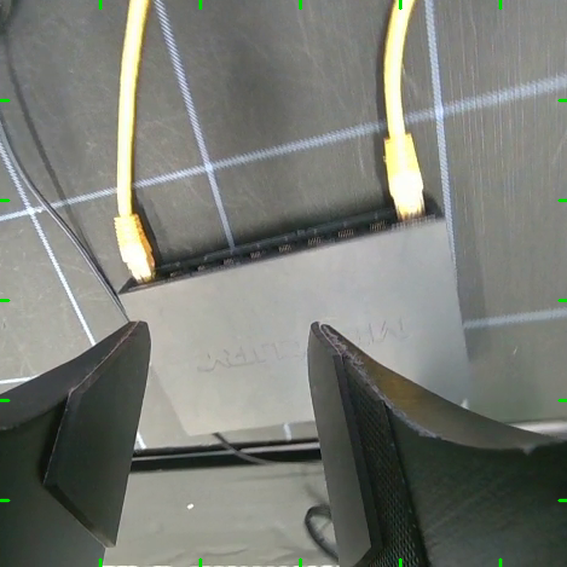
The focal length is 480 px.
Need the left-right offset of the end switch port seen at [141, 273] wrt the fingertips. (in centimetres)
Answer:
4.5 centimetres to the left
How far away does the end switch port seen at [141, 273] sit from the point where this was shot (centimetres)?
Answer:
24.3 centimetres
